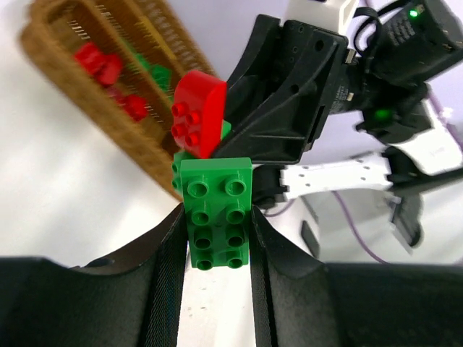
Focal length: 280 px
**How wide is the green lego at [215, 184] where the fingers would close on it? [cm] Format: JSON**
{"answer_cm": 2.9}

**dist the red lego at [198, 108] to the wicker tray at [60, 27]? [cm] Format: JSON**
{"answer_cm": 35.2}

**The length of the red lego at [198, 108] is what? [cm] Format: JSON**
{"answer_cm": 5.6}

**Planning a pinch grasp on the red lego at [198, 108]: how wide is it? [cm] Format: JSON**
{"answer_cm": 3.7}

